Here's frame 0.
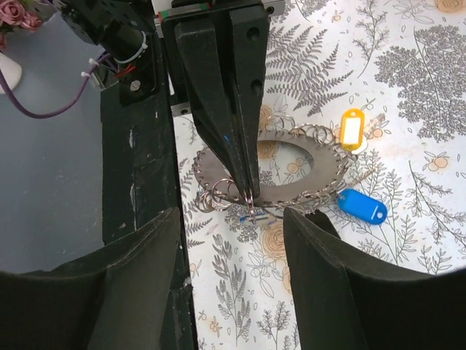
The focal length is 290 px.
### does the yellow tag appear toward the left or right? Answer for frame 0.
right

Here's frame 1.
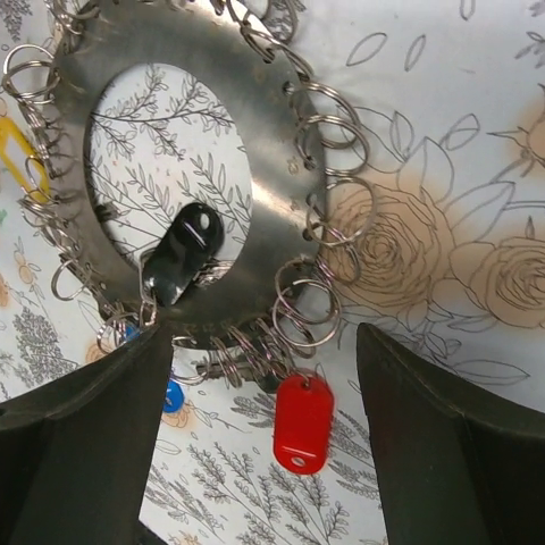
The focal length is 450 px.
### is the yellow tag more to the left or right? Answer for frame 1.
left

